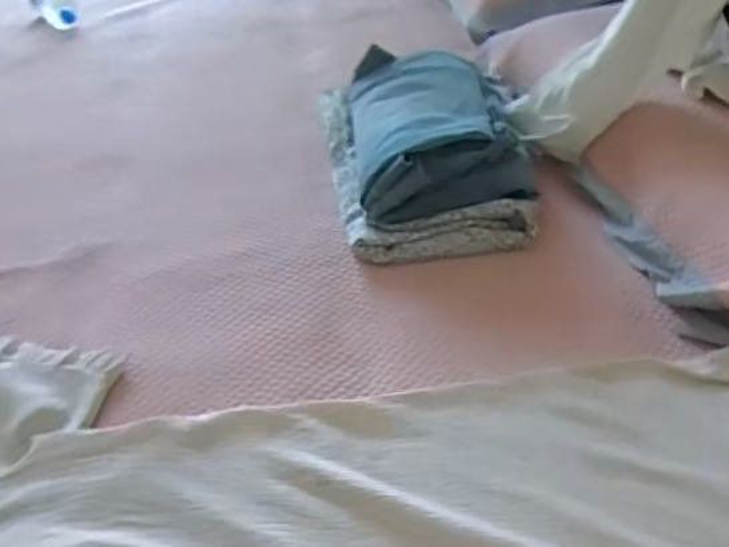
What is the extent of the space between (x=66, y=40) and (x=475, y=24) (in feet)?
2.374

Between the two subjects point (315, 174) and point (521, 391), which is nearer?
point (521, 391)

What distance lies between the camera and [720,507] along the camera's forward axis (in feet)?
1.740

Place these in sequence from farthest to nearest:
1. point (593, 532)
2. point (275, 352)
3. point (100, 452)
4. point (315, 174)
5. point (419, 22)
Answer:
point (419, 22) → point (315, 174) → point (275, 352) → point (100, 452) → point (593, 532)

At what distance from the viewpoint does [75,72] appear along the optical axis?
1.226 metres

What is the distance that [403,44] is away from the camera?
46.47 inches

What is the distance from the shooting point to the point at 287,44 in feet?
3.985

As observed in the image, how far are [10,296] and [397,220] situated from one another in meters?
0.400

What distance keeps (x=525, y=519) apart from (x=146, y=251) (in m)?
0.480

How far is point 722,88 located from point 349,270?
0.431 metres

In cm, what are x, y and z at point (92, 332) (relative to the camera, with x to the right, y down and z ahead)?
(-26.1, 5.7, 72.1)

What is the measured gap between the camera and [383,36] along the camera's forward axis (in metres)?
1.205

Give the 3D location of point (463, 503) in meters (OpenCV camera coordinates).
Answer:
(0.073, 0.169, 0.550)

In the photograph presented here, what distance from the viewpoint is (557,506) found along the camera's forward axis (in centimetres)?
54.4

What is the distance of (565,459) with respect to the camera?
56.9 cm

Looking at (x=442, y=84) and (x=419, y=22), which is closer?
(x=442, y=84)

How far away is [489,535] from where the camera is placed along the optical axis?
1.746 feet

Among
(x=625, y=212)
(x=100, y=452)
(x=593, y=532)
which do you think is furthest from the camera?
(x=625, y=212)

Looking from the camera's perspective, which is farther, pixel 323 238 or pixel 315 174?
pixel 315 174

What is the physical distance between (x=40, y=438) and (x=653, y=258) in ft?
1.874

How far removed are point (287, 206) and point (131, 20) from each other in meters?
0.742

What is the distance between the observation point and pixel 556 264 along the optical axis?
74.7 cm

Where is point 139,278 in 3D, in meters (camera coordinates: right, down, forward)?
(-0.232, 0.005, 0.774)
